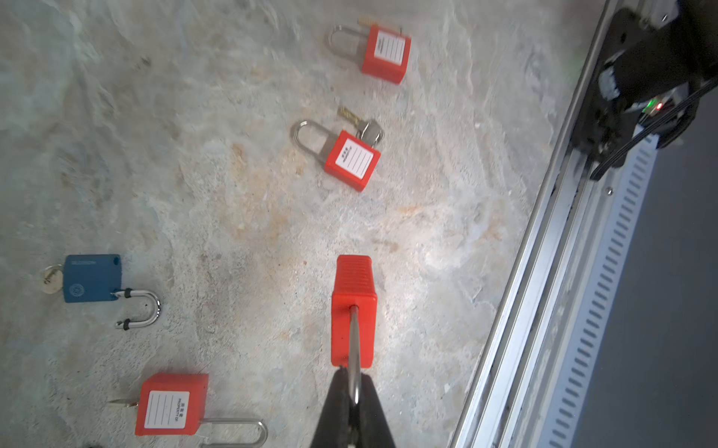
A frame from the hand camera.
Compared with the key @ (370, 133), does the small blue padlock @ (91, 273) have more room between it and the photo's bottom edge?
no

Of the small blue padlock @ (91, 273) and the key @ (370, 133), how many sit further left in the photo than the key @ (370, 133): one or none?
one

Which side edge of the frame is the small blue padlock @ (91, 273) closest to: left or right?
left

Cropping slivers off the image's upper edge, which object is lost sooner, the key @ (370, 133) or the small blue padlock @ (91, 273)?
the key

